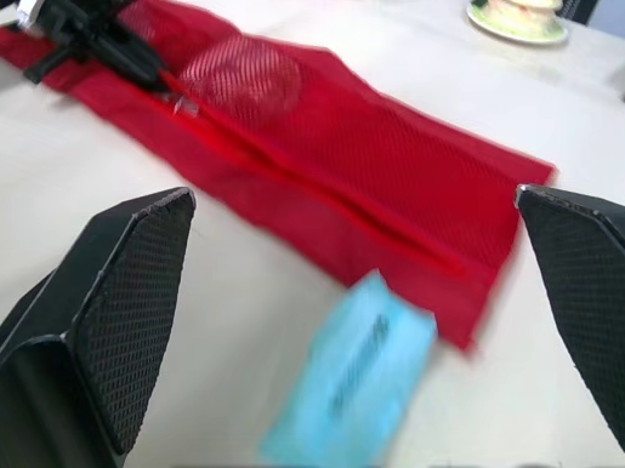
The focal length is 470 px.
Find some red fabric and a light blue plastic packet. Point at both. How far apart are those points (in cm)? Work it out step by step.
Red fabric: at (367, 183), depth ≈ 31.0 cm
Light blue plastic packet: at (342, 414), depth ≈ 18.4 cm
Difference across the image ≈ 9.3 cm
Depth difference = 31.0 - 18.4 = 12.6 cm
Distance = sqrt(difference across the image^2 + depth difference^2) = sqrt(9.3^2 + 12.6^2) = 15.7 cm
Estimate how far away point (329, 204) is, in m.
0.290
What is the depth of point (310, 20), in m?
0.525
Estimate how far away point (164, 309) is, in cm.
8.3
